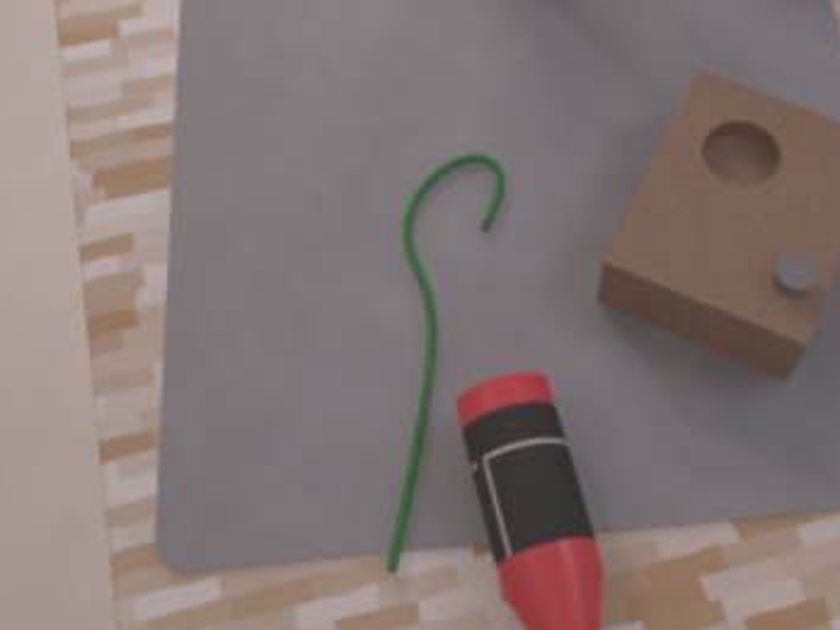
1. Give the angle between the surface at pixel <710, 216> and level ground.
About 0 deg
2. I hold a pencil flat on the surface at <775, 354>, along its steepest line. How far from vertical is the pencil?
About 0 deg
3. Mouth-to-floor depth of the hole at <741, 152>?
About 0.5 inches
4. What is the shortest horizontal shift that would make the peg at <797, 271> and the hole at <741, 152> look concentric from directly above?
About 3.0 inches
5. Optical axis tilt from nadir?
About 26 deg
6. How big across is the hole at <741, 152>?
About 1.6 inches
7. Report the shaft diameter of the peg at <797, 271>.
About 0.8 inches
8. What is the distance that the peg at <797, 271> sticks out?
About 0.4 inches
